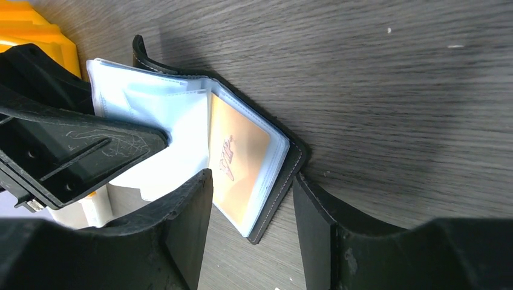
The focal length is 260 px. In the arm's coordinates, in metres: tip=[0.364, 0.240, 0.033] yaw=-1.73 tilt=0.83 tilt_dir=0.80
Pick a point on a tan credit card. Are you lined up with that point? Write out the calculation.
Tan credit card: at (239, 140)
Where the gripper would land if it went straight down: (264, 168)
Error right in the picture ≈ -0.019 m
Error up in the picture ≈ 0.012 m
Picture right, in the arm's axes = (cos(yaw), sin(yaw)) = (cos(-1.73), sin(-1.73)) = (-0.159, -0.987)
Picture up, in the arm's axes = (-sin(yaw), cos(yaw)) = (0.987, -0.159)
Move = error right * picture right + error up * picture up = -0.019 * (-0.159, -0.987) + 0.012 * (0.987, -0.159) = (0.015, 0.017) m
Target = tip + move = (0.364, 0.240) + (0.015, 0.017) = (0.379, 0.257) m
Distance to move = sqrt(0.015^2 + 0.017^2) = 0.023 m
Lined up (within 0.02 m)? 0.023 >= 0.02, so no
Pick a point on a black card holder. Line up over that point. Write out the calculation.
Black card holder: at (298, 155)
Where the gripper would land if it went straight down: (264, 168)
Error right in the picture ≈ 0.019 m
Error up in the picture ≈ 0.013 m
Picture right, in the arm's axes = (cos(yaw), sin(yaw)) = (cos(-1.73), sin(-1.73)) = (-0.159, -0.987)
Picture up, in the arm's axes = (-sin(yaw), cos(yaw)) = (0.987, -0.159)
Move = error right * picture right + error up * picture up = 0.019 * (-0.159, -0.987) + 0.013 * (0.987, -0.159) = (0.010, -0.021) m
Target = tip + move = (0.364, 0.240) + (0.010, -0.021) = (0.374, 0.219) m
Distance to move = sqrt(0.010^2 + (-0.021)^2) = 0.023 m
Lined up before moving (within 0.02 m)? 0.023 >= 0.02, so no
